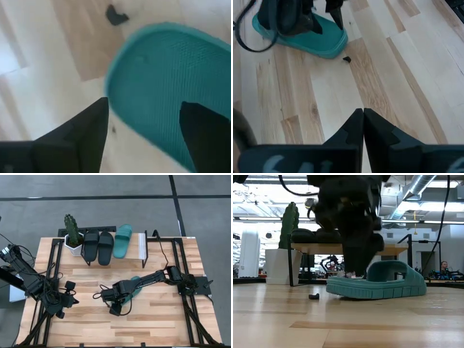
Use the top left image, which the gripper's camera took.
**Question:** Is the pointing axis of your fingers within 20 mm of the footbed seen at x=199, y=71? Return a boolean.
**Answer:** false

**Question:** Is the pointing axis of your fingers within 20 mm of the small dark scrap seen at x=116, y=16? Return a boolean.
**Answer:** false

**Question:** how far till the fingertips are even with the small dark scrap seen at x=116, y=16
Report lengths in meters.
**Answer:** I'd say 0.043 m.

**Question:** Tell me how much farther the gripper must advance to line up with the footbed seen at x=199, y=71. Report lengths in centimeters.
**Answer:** Estimated 2.5 cm.

